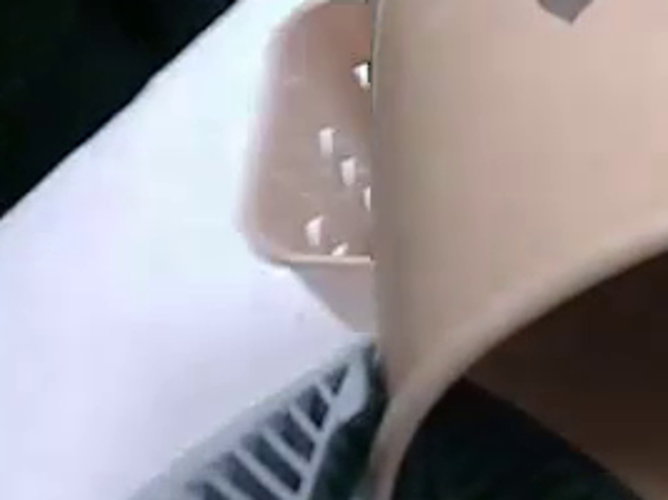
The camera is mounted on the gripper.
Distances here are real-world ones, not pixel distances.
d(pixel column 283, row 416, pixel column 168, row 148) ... 34 cm
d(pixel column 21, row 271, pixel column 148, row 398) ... 8 cm
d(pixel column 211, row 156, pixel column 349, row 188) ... 15 cm
